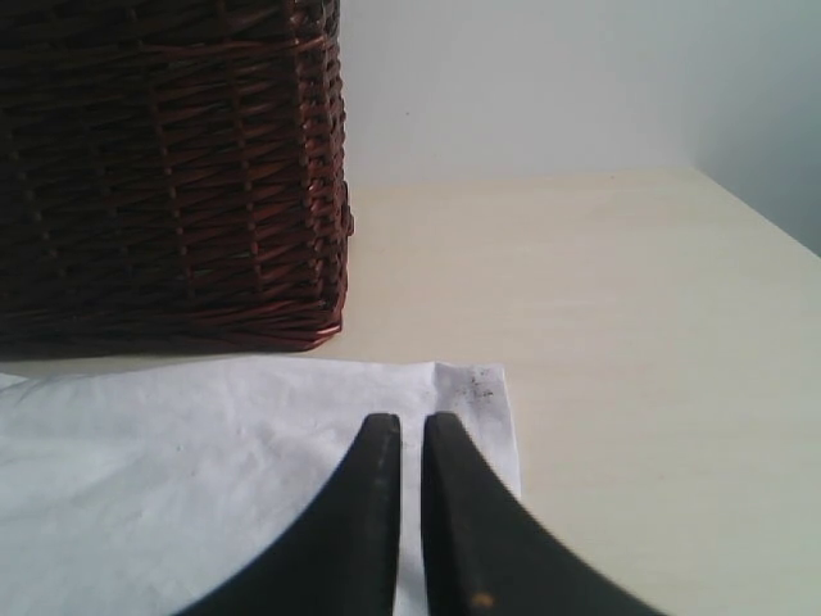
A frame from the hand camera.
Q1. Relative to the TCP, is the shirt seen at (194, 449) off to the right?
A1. no

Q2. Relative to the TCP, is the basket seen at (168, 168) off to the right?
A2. no

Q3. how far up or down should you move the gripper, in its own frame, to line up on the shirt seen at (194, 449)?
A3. The gripper should go 14.8 centimeters down.

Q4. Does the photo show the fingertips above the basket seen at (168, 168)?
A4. No.

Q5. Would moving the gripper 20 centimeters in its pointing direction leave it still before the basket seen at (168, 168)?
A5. yes

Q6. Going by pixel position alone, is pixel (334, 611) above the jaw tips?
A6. No.

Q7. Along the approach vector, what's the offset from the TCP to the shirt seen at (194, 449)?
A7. The shirt seen at (194, 449) is 21.2 centimeters ahead.

